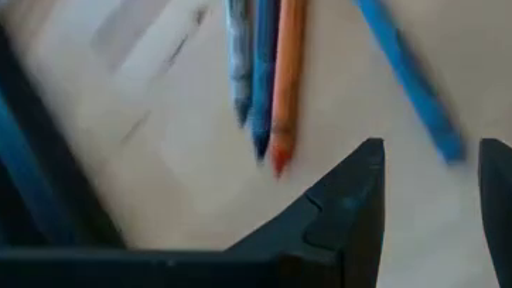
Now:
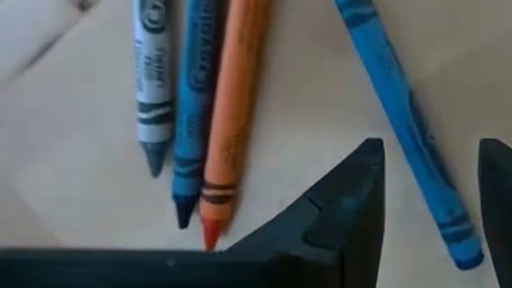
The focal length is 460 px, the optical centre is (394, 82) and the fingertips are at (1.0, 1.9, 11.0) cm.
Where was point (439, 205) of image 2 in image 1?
[429, 115]
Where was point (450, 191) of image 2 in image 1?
[437, 103]
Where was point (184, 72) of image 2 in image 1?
[256, 45]
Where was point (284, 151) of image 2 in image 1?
[326, 96]
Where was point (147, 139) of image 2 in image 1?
[236, 95]
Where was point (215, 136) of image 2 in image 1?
[277, 86]
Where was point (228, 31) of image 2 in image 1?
[281, 12]
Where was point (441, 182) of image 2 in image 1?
[431, 99]
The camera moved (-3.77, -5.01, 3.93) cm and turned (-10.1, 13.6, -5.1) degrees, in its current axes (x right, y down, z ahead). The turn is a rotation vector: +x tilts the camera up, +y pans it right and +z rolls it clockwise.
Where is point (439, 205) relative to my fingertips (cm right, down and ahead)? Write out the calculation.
Same point in image 1: (429, 115)
Lens distortion: small
With the camera's turn undone = (429, 115) rotated by (10.1, -13.6, 5.1) degrees = (319, 31)
Parallax in y = 31 - 205 = -174 px
Pixels from centre = 31 - 82 = -51 px
Depth = (focal length * move down - pixels from centre * move ahead) / parallax = (460 * (-5.01) - (-51) * 3.93) / (-174) = (-2304.6 - (-200.43)) / (-174) = -2104.17 / (-174) = 12.1 cm
Right of the camera = (x - centre x) * depth / focal length = (439 - 394) * 12.1 / 460 = 1.2 cm
Down from the camera = (y - centre y) * depth / focal length = (205 - 82) * 12.1 / 460 = 3.2 cm
Offset = (right, down, depth) - fingertips = (1.2, 3.2, 12.1) - (1.0, 1.9, 11.0) = (0.2, 1.3, 1.1) cm
Is that point where the fingertips would close? maybe
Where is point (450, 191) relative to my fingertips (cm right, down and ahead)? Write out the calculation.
Same point in image 1: (437, 103)
Lens distortion: small
With the camera's turn undone = (437, 103) rotated by (10.1, -13.6, 5.1) degrees = (329, 20)
Parallax in y = 20 - 191 = -171 px
Pixels from centre = 20 - 82 = -62 px
Depth = (focal length * move down - pixels from centre * move ahead) / parallax = (460 * (-5.01) - (-62) * 3.93) / (-171) = (-2304.6 - (-243.66)) / (-171) = -2060.94 / (-171) = 12.1 cm
Right of the camera = (x - centre x) * depth / focal length = (450 - 394) * 12.1 / 460 = 1.5 cm
Down from the camera = (y - centre y) * depth / focal length = (191 - 82) * 12.1 / 460 = 2.9 cm
Offset = (right, down, depth) - fingertips = (1.5, 2.9, 12.1) - (1.0, 1.9, 11.0) = (0.5, 1.0, 1.1) cm
Is that point where the fingertips would close? maybe
